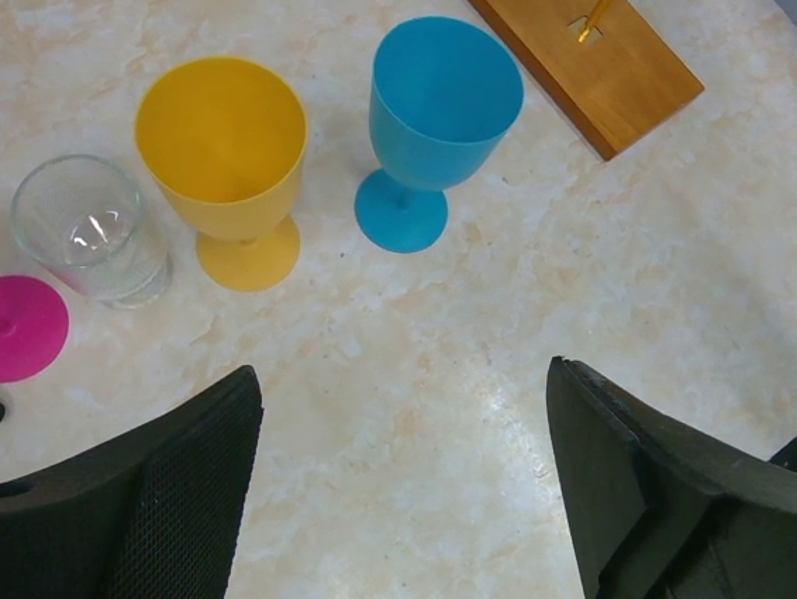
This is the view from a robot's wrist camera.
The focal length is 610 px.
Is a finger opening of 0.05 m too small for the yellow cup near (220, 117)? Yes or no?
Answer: Yes
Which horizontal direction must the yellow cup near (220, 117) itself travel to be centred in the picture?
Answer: right
